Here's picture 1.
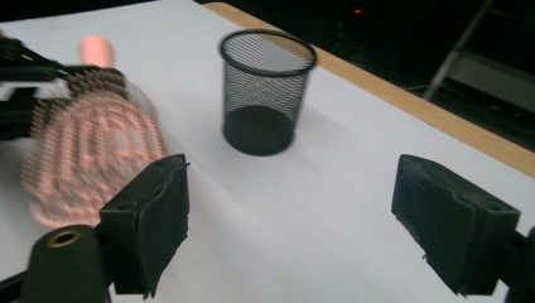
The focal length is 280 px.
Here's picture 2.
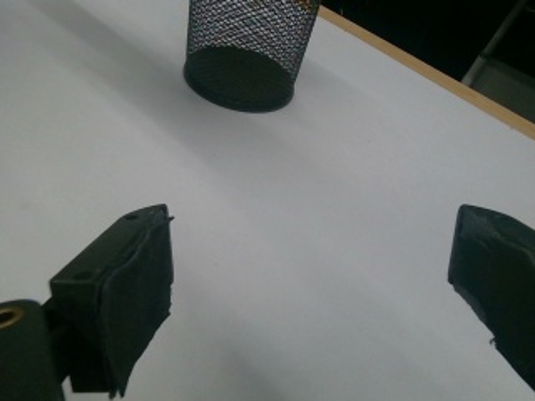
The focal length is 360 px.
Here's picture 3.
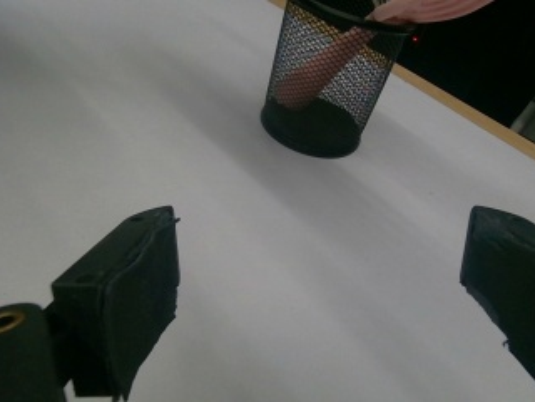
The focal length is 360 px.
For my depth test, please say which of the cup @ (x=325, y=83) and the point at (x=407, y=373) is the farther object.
cup @ (x=325, y=83)
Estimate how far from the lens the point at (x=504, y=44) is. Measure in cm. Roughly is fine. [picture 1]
127
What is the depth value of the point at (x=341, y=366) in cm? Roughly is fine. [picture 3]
16
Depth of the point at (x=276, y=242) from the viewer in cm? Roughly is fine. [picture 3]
20
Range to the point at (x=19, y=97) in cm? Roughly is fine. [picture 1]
21
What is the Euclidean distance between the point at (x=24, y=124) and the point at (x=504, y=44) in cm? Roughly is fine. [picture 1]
174
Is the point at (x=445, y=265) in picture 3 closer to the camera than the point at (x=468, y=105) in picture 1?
Yes
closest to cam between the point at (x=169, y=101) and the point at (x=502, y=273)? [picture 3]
point at (x=502, y=273)
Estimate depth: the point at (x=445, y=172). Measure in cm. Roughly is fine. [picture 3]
29
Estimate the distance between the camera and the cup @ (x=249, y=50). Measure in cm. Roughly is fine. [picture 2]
23
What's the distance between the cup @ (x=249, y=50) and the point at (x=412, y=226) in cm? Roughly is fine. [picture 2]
15
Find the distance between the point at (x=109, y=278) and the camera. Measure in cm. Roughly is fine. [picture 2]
6
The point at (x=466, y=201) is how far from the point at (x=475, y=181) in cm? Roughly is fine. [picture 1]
30
